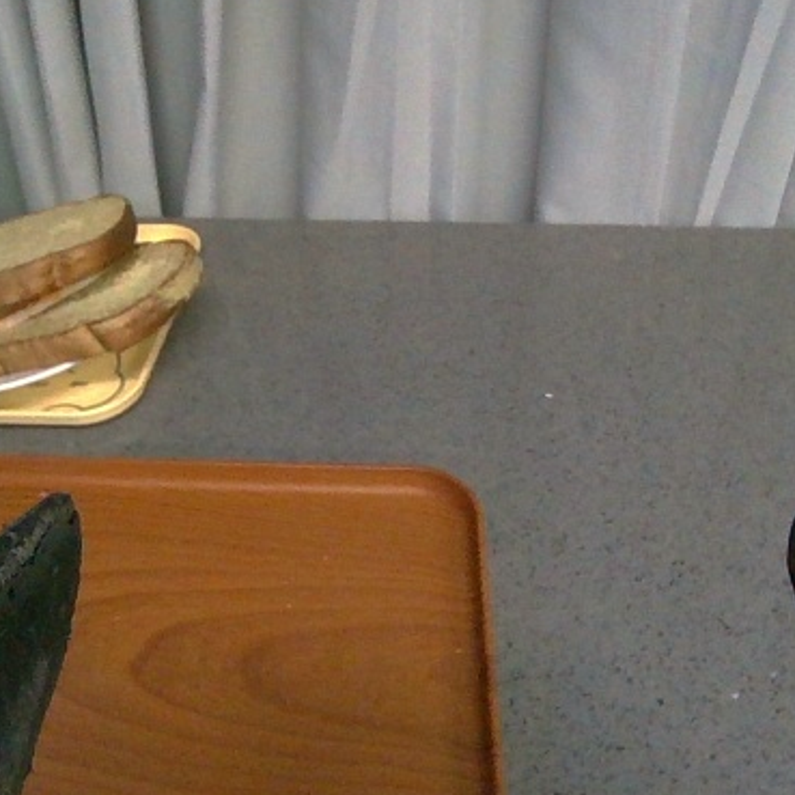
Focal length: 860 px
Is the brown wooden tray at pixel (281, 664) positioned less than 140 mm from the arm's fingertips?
No
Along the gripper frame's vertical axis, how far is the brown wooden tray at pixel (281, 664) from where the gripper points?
Down: 227 mm
